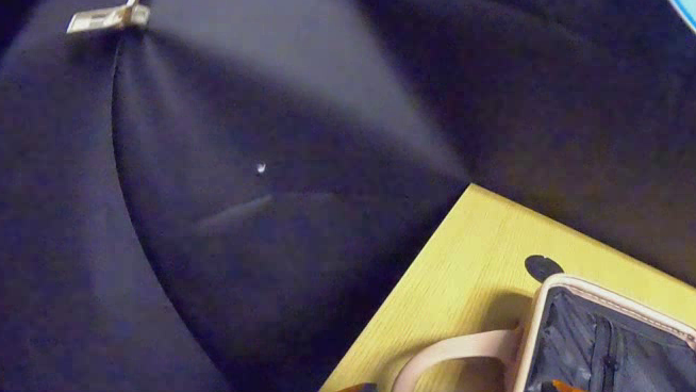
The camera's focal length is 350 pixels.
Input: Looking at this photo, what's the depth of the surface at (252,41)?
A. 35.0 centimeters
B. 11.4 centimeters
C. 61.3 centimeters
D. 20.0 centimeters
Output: A
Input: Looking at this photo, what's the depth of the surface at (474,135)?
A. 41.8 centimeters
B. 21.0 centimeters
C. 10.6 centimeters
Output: A
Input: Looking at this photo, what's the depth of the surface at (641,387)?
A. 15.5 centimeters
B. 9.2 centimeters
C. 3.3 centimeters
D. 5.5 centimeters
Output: A
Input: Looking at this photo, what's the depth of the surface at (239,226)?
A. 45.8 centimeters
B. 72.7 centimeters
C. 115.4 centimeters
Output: A
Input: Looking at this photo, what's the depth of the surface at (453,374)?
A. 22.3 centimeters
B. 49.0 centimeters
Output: A
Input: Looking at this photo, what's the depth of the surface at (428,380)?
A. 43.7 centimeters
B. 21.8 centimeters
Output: B
